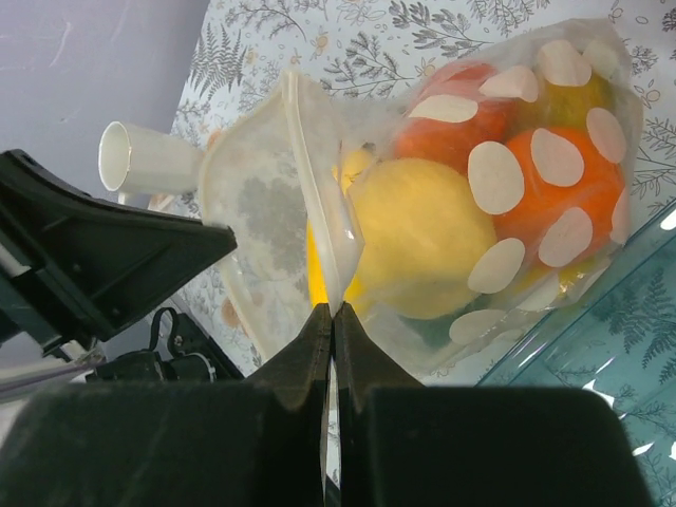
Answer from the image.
(1) what depth is pixel (x=424, y=395) at
Solution: Its depth is about 3.4 centimeters.
(2) From where this photo was taken, how far away is pixel (x=269, y=25)?
Solution: Somewhere near 48.9 centimeters.
(3) camera to pixel (x=310, y=38) distance pls
Solution: 45.2 centimeters, roughly.
(4) What's the camera depth reading for pixel (x=242, y=100)?
Solution: Pixel (x=242, y=100) sits about 52.1 centimeters away.
(5) Give the depth of pixel (x=80, y=88) relative to the camera.
Solution: Its depth is about 55.0 centimeters.
(6) Length of the straight line joining pixel (x=310, y=38) and pixel (x=424, y=395)?
Solution: I'd say 48.9 centimeters.
